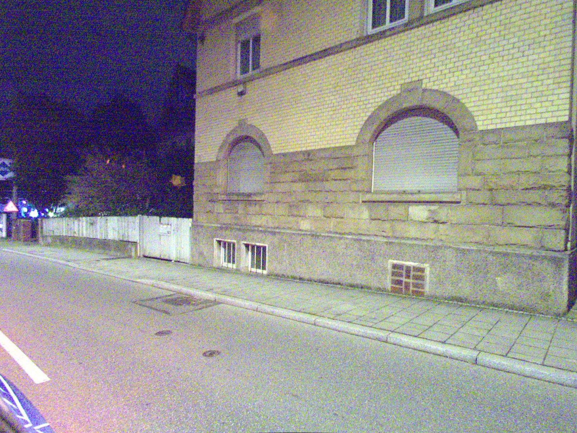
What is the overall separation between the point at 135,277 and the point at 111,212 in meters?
8.32

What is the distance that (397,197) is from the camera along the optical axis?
648 centimetres

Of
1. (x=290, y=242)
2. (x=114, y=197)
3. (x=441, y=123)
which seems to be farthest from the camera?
(x=114, y=197)

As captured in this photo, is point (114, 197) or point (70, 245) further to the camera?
point (70, 245)

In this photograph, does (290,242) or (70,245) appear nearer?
(290,242)

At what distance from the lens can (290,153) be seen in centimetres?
835

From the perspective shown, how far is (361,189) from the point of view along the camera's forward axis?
706 cm

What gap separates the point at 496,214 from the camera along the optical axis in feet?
17.8

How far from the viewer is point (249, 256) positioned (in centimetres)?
952

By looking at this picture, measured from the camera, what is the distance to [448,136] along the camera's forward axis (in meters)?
6.13

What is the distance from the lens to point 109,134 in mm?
39688

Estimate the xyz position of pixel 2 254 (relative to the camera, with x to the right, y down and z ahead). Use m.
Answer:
(-13.92, 1.79, 17.89)

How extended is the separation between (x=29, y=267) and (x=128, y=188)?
22.2 feet

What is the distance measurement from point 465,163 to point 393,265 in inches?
82.2

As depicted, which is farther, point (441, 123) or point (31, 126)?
point (31, 126)

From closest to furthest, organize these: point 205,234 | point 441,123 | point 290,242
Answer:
1. point 441,123
2. point 290,242
3. point 205,234

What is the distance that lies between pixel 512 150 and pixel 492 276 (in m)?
1.87

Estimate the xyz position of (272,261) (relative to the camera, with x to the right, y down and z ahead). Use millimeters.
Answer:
(-389, 1047, 8639)

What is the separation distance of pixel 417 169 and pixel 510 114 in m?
1.67

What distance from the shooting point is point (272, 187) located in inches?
344

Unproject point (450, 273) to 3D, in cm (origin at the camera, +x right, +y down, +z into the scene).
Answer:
(265, 91, 584)

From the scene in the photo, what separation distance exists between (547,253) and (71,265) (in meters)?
13.0

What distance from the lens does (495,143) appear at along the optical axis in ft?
17.8
